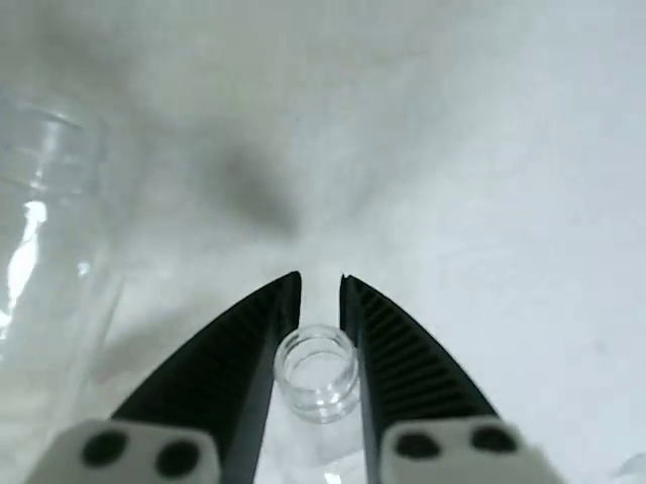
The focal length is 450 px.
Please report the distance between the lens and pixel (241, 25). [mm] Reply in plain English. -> The depth is 104 millimeters.
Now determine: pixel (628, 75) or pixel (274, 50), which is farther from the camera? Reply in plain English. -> My answer is pixel (628, 75).
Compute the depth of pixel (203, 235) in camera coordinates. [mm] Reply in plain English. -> 123 millimeters, roughly.
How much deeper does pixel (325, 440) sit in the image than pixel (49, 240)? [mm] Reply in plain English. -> Just about 60 millimeters.
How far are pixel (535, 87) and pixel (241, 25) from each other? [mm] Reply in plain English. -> roughly 86 millimeters
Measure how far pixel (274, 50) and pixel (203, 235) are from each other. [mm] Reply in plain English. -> Around 51 millimeters, point to point.
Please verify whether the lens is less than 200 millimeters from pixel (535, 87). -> yep
